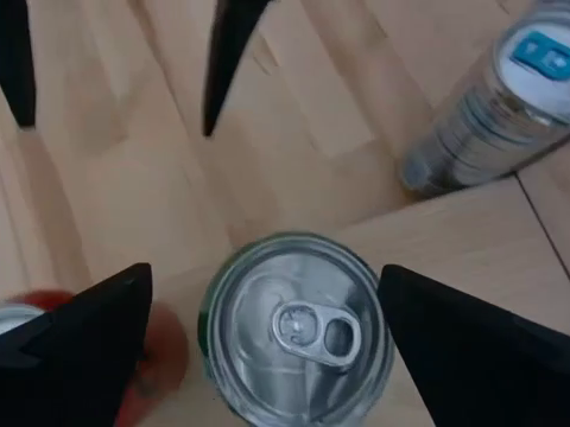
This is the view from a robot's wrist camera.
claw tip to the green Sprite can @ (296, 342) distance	1.9 centimeters.
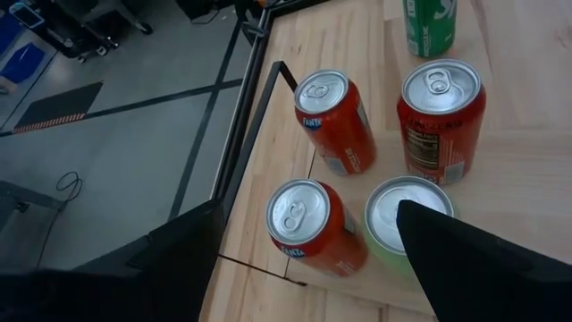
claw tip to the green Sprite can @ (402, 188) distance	11.2 centimeters.
